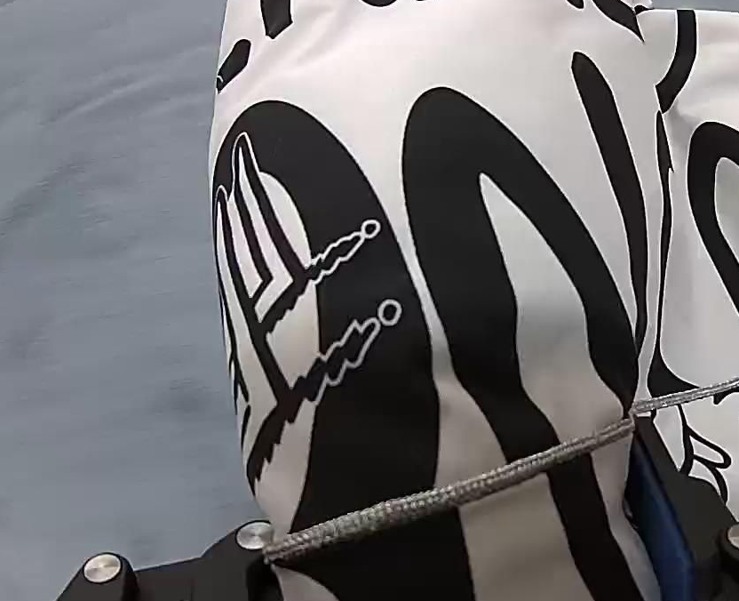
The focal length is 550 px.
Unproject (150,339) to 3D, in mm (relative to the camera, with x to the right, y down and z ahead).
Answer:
(-97, 17, 226)

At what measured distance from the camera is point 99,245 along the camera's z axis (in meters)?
0.24

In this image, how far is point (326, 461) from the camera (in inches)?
3.26

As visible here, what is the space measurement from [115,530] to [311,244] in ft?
0.57

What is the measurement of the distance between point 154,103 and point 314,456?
0.27m

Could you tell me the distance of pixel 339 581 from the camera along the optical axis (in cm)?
7.4

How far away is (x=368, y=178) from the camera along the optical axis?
0.09 metres

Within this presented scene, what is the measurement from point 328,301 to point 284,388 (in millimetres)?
16

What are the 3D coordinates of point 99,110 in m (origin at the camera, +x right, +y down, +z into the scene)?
(-0.170, -0.111, 0.290)

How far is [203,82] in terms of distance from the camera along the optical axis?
0.29 metres

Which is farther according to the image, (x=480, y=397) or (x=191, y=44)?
(x=191, y=44)

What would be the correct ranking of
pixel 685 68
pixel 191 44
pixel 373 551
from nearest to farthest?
pixel 373 551
pixel 685 68
pixel 191 44

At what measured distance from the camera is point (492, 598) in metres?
0.07

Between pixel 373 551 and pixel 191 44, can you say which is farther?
pixel 191 44

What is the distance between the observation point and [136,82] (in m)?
0.30

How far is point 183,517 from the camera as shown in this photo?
0.20 meters

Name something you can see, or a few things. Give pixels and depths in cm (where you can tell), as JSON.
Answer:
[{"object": "grey-blue bed", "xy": [52, 136], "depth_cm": 28.7}, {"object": "large white garment", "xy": [496, 239]}]

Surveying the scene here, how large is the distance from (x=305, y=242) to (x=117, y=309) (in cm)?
17.6
